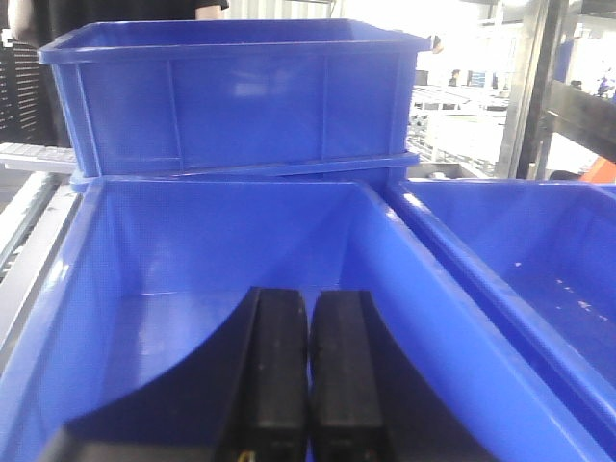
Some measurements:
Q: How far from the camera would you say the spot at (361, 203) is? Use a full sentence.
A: Relative to the camera, the spot at (361, 203) sits at a depth of 615 mm.
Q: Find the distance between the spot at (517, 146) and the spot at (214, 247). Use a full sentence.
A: distance from the spot at (517, 146) to the spot at (214, 247) is roughly 750 mm
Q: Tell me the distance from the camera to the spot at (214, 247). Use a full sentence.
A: In camera coordinates, the spot at (214, 247) has a depth of 630 mm.
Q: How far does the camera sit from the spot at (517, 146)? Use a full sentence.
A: The camera is separated from the spot at (517, 146) by 1050 mm.
